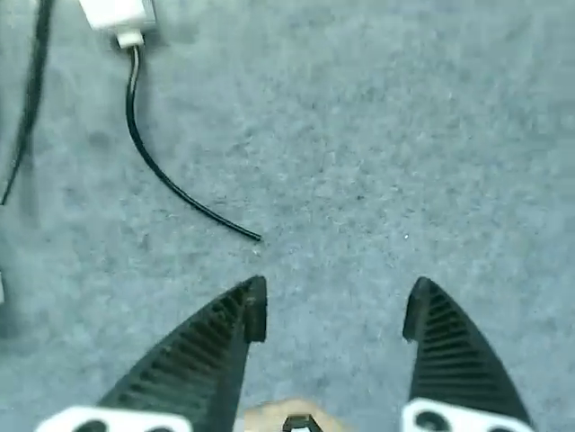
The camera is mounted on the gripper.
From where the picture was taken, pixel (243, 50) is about 21 centimeters away.
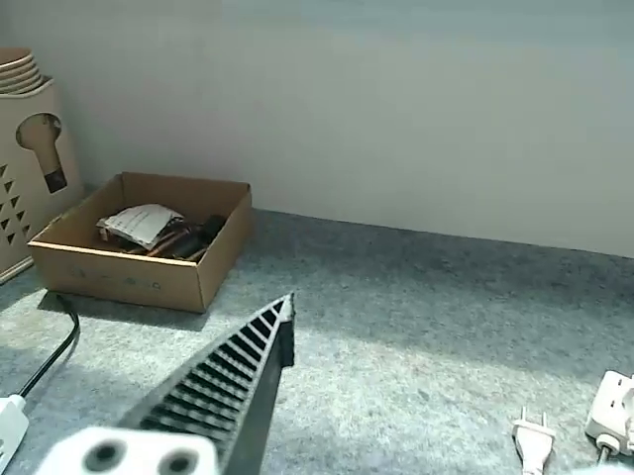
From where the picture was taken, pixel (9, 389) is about 30 centimeters away.
